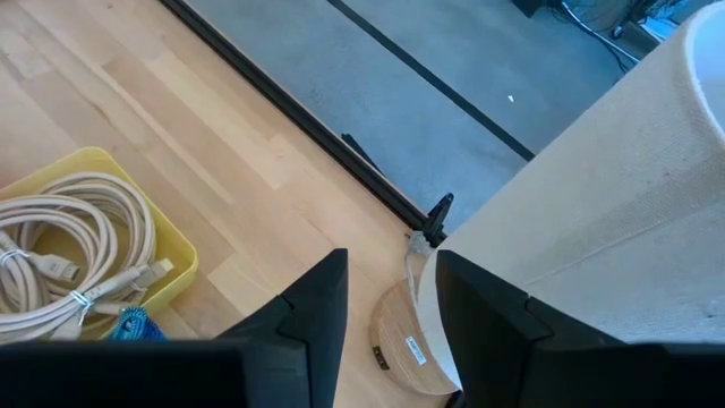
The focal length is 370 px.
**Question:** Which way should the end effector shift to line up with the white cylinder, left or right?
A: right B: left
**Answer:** A

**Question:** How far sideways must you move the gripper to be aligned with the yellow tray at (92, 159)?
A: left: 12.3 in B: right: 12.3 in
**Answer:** A

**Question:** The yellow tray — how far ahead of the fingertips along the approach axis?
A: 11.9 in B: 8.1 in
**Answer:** A

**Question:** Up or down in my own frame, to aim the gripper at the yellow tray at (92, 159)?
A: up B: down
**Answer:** B

